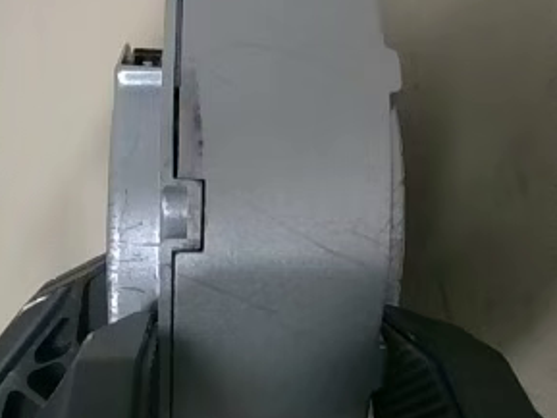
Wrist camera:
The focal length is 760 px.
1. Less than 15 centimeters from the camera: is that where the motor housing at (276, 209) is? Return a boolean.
true
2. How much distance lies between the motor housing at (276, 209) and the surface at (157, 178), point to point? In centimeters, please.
1.6 centimeters
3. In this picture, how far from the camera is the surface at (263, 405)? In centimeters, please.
8.9 centimeters
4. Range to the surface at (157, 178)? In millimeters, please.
92 millimeters
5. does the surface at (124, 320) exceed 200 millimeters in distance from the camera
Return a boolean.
false
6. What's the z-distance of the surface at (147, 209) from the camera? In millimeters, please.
91 millimeters
